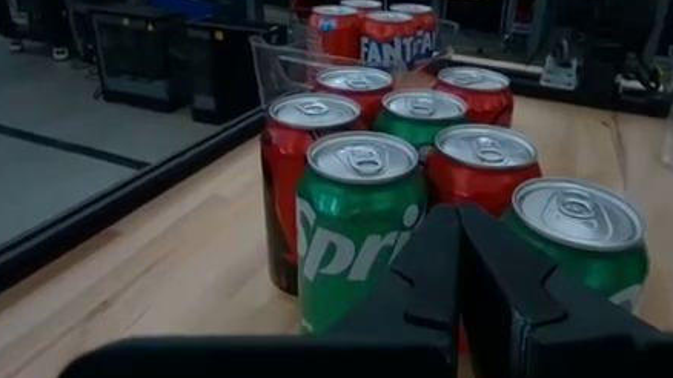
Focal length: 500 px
With two side-by-side cameras at this spot, which would have the smaller pixel offset between views: the green can at 572,217 or the red can at 475,83?
Answer: the red can
Would a gripper nudging the red can at 475,83 straight to the image's vertical midline push it left or right?
Answer: left
In a depth map from this camera where larger values mean farther, would the green can at 572,217 have a smaller value than the red can at 475,83?
Answer: yes
If the photo is rotated 90 degrees clockwise, which ends up farther right: the green can at 572,217 or the red can at 475,83?
Answer: the red can
Are both of these false from the camera's view: 'the green can at 572,217 is left of the gripper' and 'the gripper is right of the green can at 572,217'?
Answer: yes
Which edge of the green can at 572,217, left or right as the camera sees it, should a person grab to hold it at the end farthest from the gripper?
Answer: right
